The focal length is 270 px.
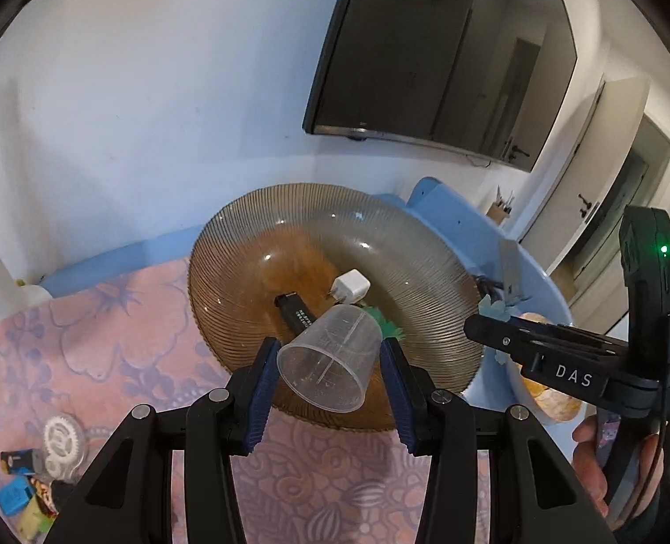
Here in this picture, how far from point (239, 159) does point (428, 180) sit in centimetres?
35.3

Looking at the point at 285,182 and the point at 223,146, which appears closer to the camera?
the point at 223,146

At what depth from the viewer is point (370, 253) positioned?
33.1cm

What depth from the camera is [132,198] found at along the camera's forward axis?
0.235 m

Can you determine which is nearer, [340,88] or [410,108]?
[340,88]

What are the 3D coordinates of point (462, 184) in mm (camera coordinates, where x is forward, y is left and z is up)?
(734, -392, 268)

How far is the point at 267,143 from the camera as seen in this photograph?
30.4cm

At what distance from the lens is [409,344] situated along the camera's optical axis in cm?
26.3

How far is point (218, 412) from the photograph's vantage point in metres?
0.064

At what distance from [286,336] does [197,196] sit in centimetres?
20.4

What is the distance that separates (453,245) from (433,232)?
7.93 inches

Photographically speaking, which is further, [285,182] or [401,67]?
[285,182]

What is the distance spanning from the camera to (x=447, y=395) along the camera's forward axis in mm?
72

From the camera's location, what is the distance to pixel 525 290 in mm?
369

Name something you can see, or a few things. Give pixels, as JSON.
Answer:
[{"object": "ribbed amber glass bowl", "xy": [244, 245]}, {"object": "white gear", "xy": [61, 443]}, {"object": "clear plastic measuring cup", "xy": [332, 364]}, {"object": "pink patterned tablecloth", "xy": [89, 346]}, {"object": "blue block", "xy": [14, 496]}]

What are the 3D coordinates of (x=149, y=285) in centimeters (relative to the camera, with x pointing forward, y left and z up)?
(22.5, 18.5, -1.2)

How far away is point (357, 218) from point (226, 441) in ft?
0.961

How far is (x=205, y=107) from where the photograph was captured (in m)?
0.223
